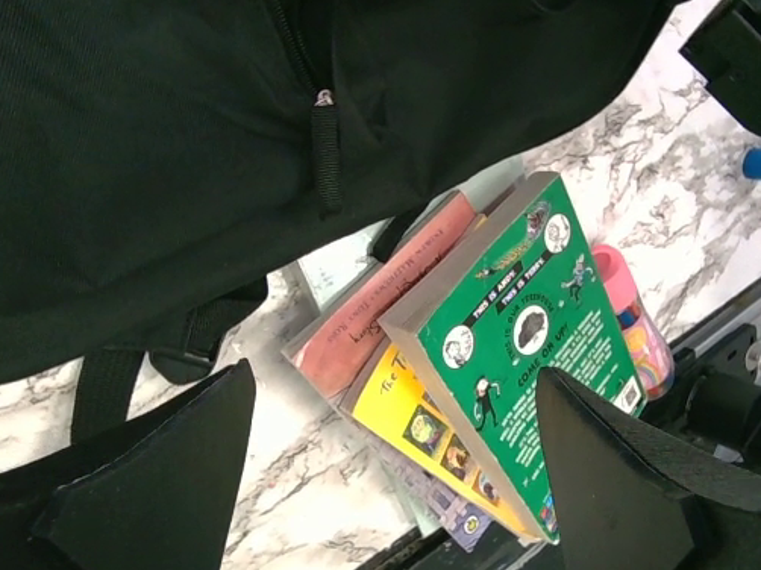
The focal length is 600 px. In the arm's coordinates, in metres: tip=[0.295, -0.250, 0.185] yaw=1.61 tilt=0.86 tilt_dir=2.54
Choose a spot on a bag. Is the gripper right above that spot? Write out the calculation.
Bag: pixel (144, 117)
Spot straight below the gripper: (233, 294)
Offset right in the picture ≈ -0.030 m
Offset up in the picture ≈ 0.071 m
Picture right, in the arm's axes = (cos(yaw), sin(yaw)) = (cos(1.61), sin(1.61)) = (-0.039, 0.999)
Picture up, in the arm's axes = (-sin(yaw), cos(yaw)) = (-0.999, -0.039)
Move = offset right × picture right + offset up × picture up = -0.030 × (-0.039, 0.999) + 0.071 × (-0.999, -0.039) = (-0.070, -0.033) m
Goal = tip + move = (0.295, -0.250) + (-0.070, -0.033) = (0.225, -0.283) m
Length of the move = √((-0.070)² + (-0.033)²) = 0.077 m
Lined up (within 0.02 m)? 0.077 ≥ 0.02, so no
